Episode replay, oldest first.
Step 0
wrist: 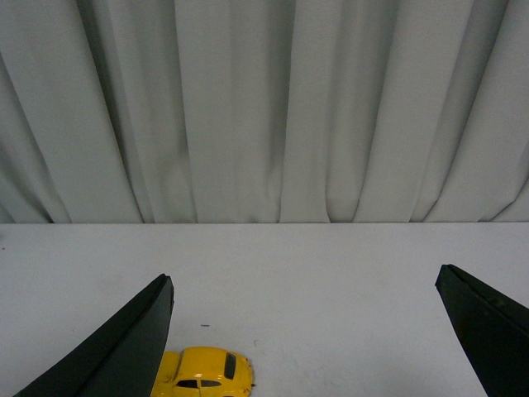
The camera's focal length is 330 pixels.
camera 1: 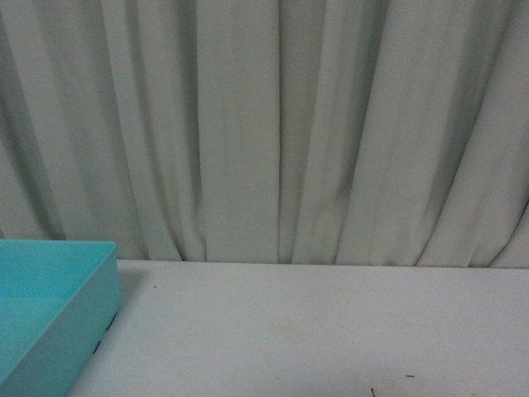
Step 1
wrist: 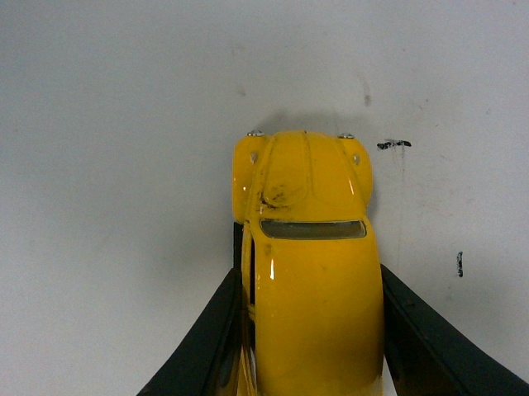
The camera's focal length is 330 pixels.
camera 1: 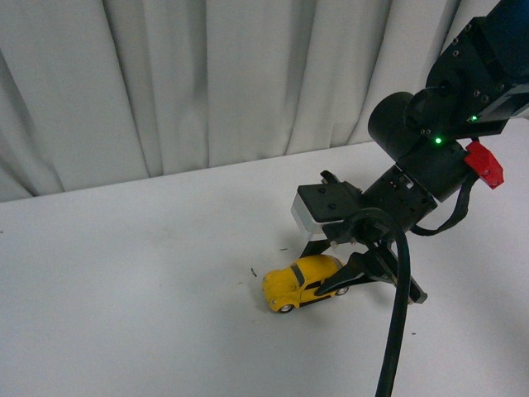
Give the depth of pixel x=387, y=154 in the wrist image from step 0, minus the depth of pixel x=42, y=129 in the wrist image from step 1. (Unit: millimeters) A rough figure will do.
361 millimeters.
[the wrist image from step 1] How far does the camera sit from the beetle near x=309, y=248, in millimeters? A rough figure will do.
83 millimeters.
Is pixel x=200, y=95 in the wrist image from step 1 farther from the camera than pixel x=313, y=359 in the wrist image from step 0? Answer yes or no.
No.
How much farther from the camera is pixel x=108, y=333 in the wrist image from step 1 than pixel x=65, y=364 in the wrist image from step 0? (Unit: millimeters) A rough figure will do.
45 millimeters.
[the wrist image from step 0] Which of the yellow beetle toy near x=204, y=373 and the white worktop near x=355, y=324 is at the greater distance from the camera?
The white worktop.
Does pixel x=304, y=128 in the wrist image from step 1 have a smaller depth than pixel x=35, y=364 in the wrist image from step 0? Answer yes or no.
Yes.
